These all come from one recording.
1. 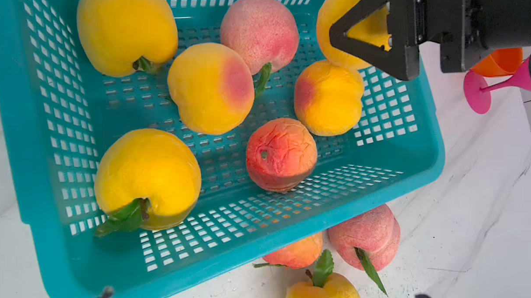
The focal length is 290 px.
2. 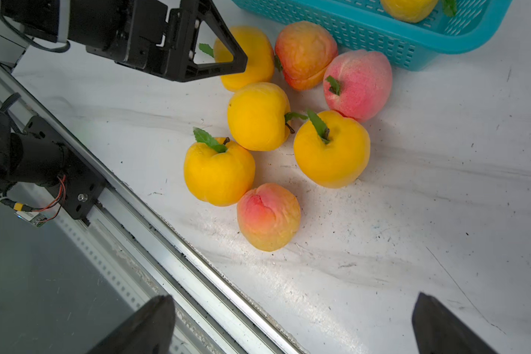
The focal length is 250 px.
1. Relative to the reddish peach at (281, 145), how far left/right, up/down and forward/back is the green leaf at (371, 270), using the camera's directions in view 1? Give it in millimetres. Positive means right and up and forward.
[92, -118, 29]
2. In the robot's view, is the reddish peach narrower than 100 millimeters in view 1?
yes
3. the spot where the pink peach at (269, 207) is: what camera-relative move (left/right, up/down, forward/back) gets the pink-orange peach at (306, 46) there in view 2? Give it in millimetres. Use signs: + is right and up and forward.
[-39, -161, -28]
